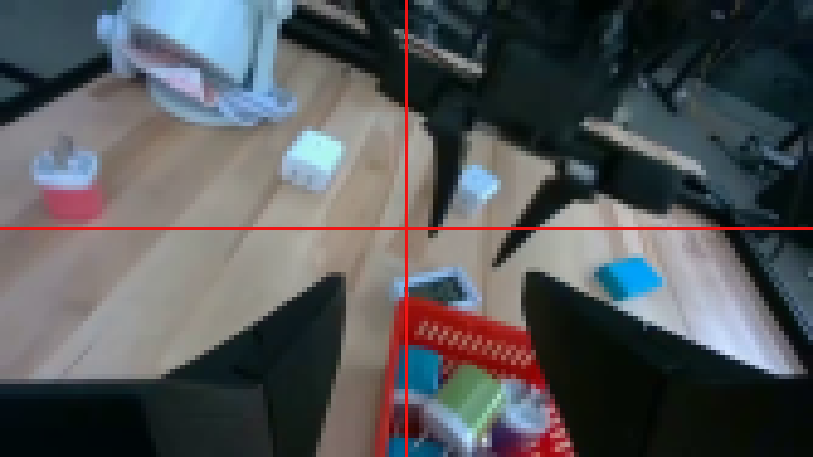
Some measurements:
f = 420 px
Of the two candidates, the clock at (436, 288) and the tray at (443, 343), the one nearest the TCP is the tray.
